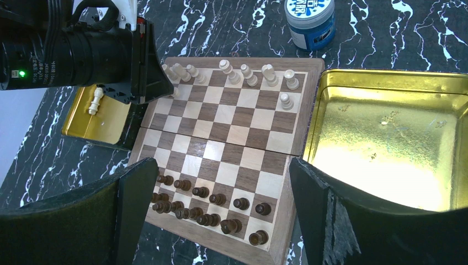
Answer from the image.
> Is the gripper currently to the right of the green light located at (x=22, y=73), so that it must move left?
Yes
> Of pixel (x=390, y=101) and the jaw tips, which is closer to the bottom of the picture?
The jaw tips are closer to the bottom edge than pixel (x=390, y=101).
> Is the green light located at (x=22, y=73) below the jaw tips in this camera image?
No.
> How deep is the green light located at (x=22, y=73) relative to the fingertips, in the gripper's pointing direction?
Looks like 8.1 centimeters.
